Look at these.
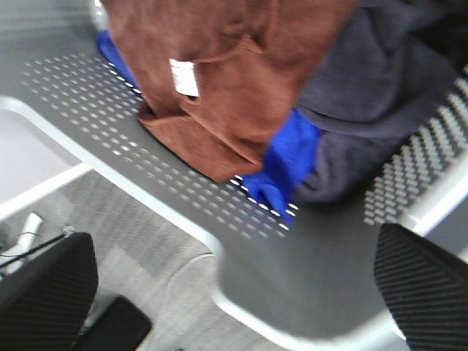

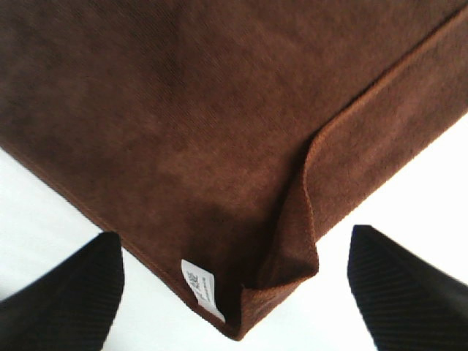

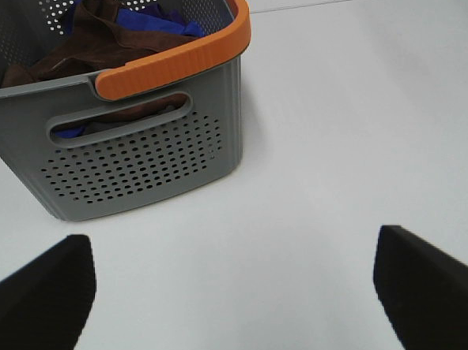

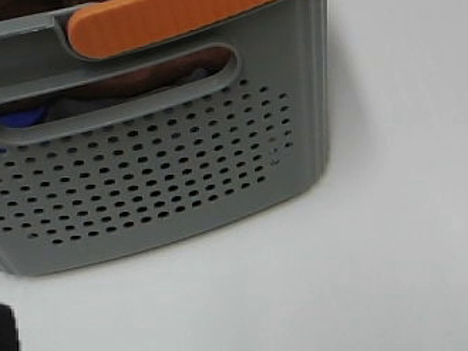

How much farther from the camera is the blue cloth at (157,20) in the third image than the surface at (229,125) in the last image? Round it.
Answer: 0.20 meters
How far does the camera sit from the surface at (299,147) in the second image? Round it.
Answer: About 0.21 meters
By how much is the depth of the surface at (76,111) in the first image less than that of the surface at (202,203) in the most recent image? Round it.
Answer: 0.13 meters
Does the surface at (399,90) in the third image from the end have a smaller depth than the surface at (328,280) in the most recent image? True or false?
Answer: True
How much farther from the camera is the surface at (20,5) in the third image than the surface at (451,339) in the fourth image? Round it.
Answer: 0.17 meters
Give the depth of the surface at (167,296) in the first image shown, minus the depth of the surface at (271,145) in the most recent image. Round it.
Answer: 0.97 meters
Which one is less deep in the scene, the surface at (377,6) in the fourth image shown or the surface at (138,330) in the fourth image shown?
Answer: The surface at (138,330) in the fourth image shown
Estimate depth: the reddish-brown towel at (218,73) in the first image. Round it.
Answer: About 0.28 meters
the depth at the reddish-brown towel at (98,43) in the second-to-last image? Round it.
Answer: About 0.55 meters
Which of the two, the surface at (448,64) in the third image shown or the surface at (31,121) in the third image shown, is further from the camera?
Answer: The surface at (448,64) in the third image shown
